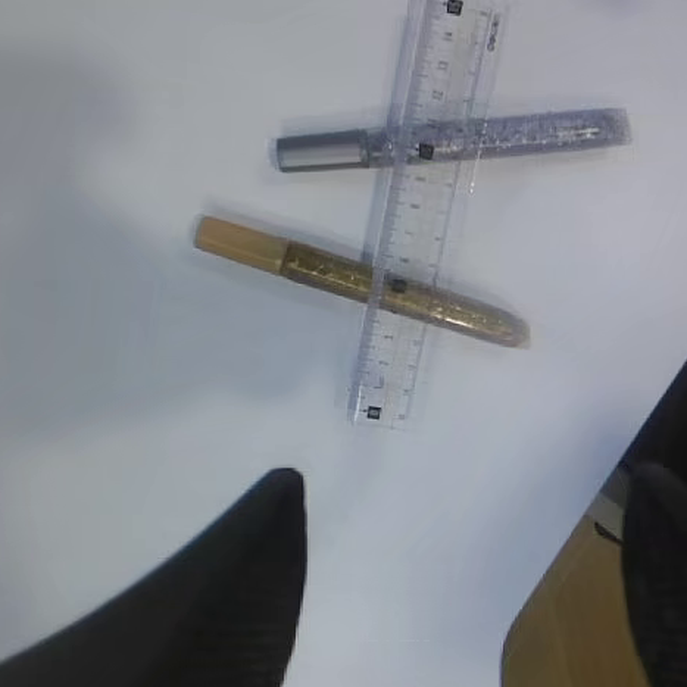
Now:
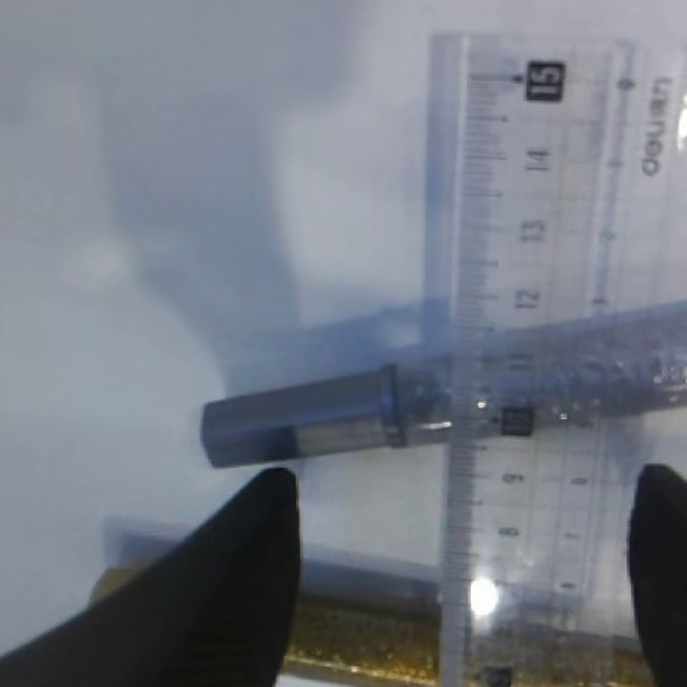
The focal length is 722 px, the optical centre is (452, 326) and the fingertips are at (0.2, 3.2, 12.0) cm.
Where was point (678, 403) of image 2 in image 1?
[488, 151]
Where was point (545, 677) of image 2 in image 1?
[420, 289]
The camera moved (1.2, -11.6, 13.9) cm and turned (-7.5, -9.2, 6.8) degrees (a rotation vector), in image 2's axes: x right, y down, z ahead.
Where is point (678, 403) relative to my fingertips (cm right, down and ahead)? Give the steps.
In image 1: (488, 151)
Lens distortion: small
Without the rotation = (488, 151) rotated by (7.5, 9.2, -6.8) degrees = (582, 32)
Shift in y = 32 - 403 = -371 px
Pixels from centre = 32 - 326 = -294 px
Depth = (focal length · move down - pixels from centre · move ahead) / shift = (722 · (-11.6) - (-294) · 13.9) / (-371) = (-8375.2 - (-4086.6)) / (-371) = -4288.6 / (-371) = 11.6 cm
Right of the camera = (x - centre x) · depth / focal length = (678 - 452) · 11.6 / 722 = 3.6 cm
Down from the camera = (y - centre y) · depth / focal length = (403 - 326) · 11.6 / 722 = 1.2 cm
From the fingertips = (right, down, depth) - fingertips = (3.6, 1.2, 11.6) - (0.2, 3.2, 12.0) = (3.4, -2.0, -0.4) cm
If I closed now, would that point be between the fingertips? no
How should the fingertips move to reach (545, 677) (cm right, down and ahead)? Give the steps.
In image 1: (420, 289)
Lens distortion: small
Without the rotation = (420, 289) rotated by (7.5, 9.2, -6.8) degrees = (527, 190)
Shift in y = 190 - 677 = -487 px
Pixels from centre = 190 - 326 = -136 px
Depth = (focal length · move down - pixels from centre · move ahead) / shift = (722 · (-11.6) - (-136) · 13.9) / (-487) = (-8375.2 - (-1890.4)) / (-487) = -6484.8 / (-487) = 13.3 cm
Right of the camera = (x - centre x) · depth / focal length = (545 - 452) · 13.3 / 722 = 1.7 cm
Down from the camera = (y - centre y) · depth / focal length = (677 - 326) · 13.3 / 722 = 6.5 cm
From the fingertips = (right, down, depth) - fingertips = (1.7, 6.5, 13.3) - (0.2, 3.2, 12.0) = (1.5, 3.3, 1.3) cm
If I closed now, would that point be between the fingertips? no
